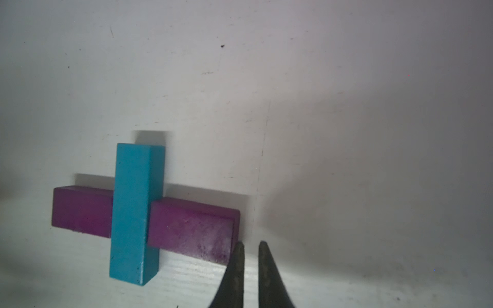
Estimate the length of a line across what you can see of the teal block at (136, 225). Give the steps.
Physical span ~ 8.9 cm
Edges: (133, 283), (141, 144)
Span in the image = sqrt((141 - 133)**2 + (283 - 144)**2) = 139 px
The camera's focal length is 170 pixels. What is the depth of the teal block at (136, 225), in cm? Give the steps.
Depth = focal length * physical span / span in the image = 170 * 8.9 / 139 = 10.9 cm
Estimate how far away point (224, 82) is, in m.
0.120
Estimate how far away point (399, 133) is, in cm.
9.8
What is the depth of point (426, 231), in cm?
9.5
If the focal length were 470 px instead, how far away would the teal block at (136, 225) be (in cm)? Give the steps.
Depth = focal length * physical span / span in the image = 470 * 8.9 / 139 = 30.1 cm
